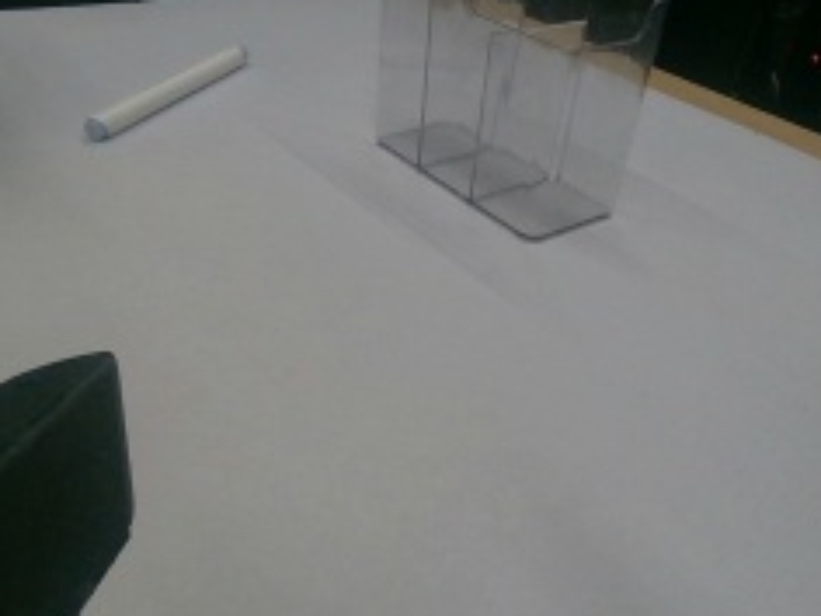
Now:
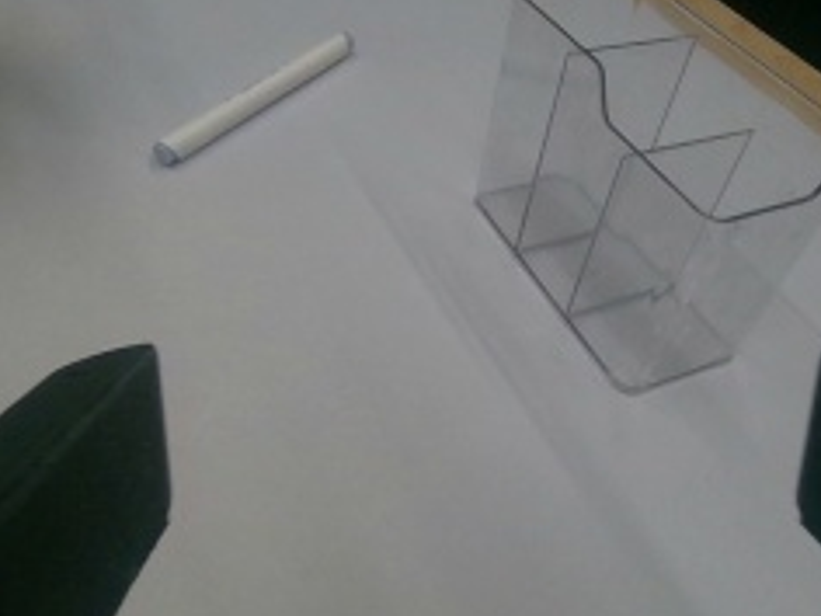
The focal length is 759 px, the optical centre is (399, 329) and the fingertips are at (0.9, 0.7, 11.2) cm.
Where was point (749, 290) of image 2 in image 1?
[603, 168]
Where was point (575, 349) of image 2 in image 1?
[484, 221]
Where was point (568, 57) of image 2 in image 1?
out of view
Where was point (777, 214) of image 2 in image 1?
[613, 49]
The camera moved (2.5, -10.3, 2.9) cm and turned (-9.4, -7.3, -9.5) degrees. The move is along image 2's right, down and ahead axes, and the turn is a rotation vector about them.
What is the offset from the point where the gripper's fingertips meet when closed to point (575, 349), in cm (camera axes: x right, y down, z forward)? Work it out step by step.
In image 1: (484, 221)
Lens distortion: small
With the camera's turn undone = (484, 221) rotated by (9.4, 7.3, 9.5) degrees = (617, 111)
Disparity in y = 111 - 349 = -238 px
Pixels from centre = 111 - 329 = -218 px
Depth = (focal length * move down - pixels from centre * move ahead) / disparity = (759 * (-10.3) - (-218) * 2.9) / (-238) = (-7817.7 - (-632.2)) / (-238) = -7185.5 / (-238) = 30.2 cm
Right of the camera = (x - centre x) * depth / focal length = (575 - 399) * 30.2 / 759 = 7.0 cm
Down from the camera = (y - centre y) * depth / focal length = (349 - 329) * 30.2 / 759 = 0.8 cm
From the fingertips = (right, down, depth) - fingertips = (7.0, 0.8, 30.2) - (0.9, 0.7, 11.2) = (6.1, 0.1, 19.0) cm
Between the fingers? no
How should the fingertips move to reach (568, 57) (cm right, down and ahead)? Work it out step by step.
In image 1: out of view, so can't triangulate
Estimated depth ≈ 26.6 cm
Right of the camera = (x - centre x) * depth / focal length = (568 - 399) * 26.6 / 759 = 5.9 cm
Down from the camera = (y - centre y) * depth / focal length = (57 - 329) * 26.6 / 759 = -9.5 cm
From the fingertips = (right, down, depth) - fingertips = (5.9, -9.5, 26.6) - (0.9, 0.7, 11.2) = (5.0, -10.2, 15.4) cm
Between the fingers? no
